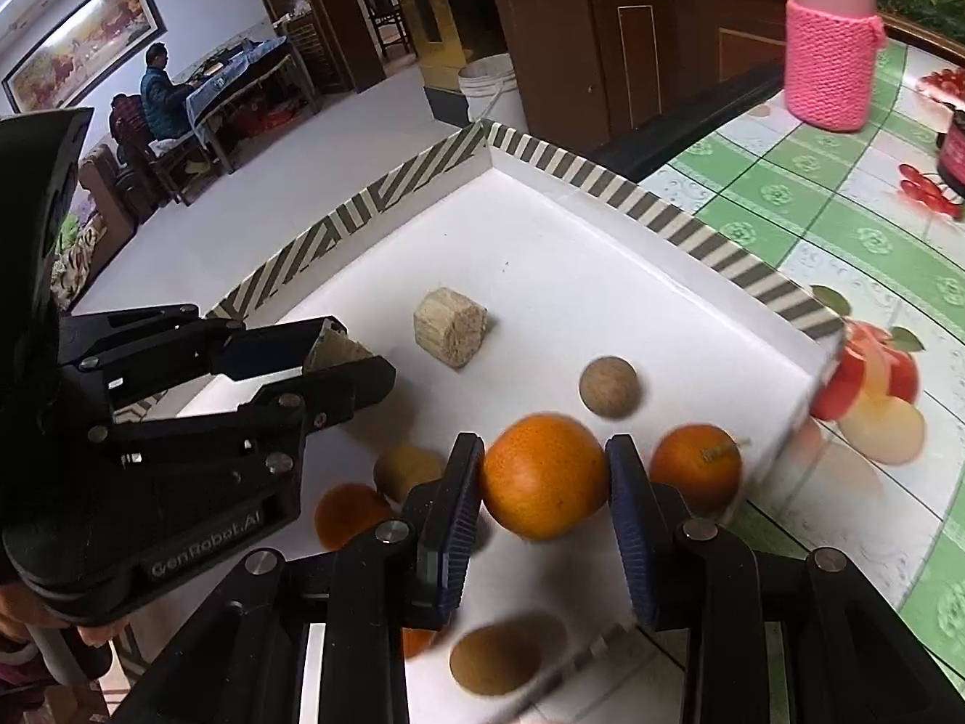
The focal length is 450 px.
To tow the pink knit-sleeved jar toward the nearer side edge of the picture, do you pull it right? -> Yes
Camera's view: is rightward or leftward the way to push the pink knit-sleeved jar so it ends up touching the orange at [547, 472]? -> Leftward
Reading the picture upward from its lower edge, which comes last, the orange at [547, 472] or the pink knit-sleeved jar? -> The pink knit-sleeved jar
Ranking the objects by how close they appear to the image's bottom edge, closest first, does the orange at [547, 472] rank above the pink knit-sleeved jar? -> Yes
